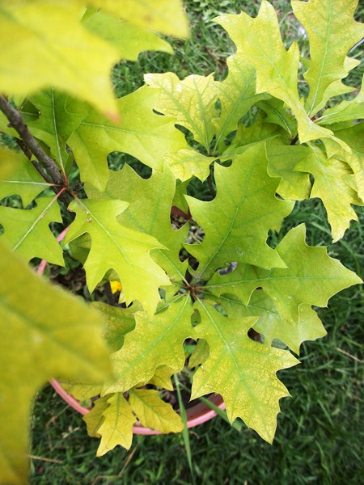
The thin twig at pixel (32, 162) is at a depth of 56.7 centimetres.
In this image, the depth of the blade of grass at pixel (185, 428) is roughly 74.4 centimetres.
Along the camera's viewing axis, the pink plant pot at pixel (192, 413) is 81.0 centimetres out.
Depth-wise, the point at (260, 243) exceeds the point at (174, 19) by 20.8 centimetres.
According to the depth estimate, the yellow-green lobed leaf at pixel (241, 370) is 59.4 centimetres from the camera.
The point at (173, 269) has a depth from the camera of 63.9 centimetres.
